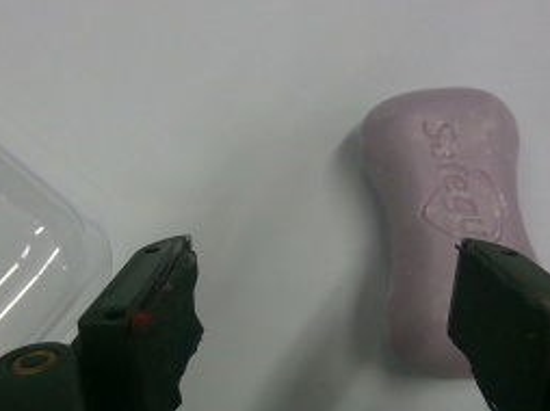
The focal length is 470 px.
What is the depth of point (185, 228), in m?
0.172
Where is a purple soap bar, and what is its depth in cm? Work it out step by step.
Pixel: (438, 133)
Edges: (391, 241), (521, 222)
Span in the image = √((521 - 391)² + (241 - 222)²) = 131 px
Actual span ≈ 3.7 cm
Distance from the camera = focal length × actual span / span in the image = 470 × 3.7 / 131 = 13.3 cm
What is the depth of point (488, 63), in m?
0.181
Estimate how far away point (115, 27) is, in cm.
19.8
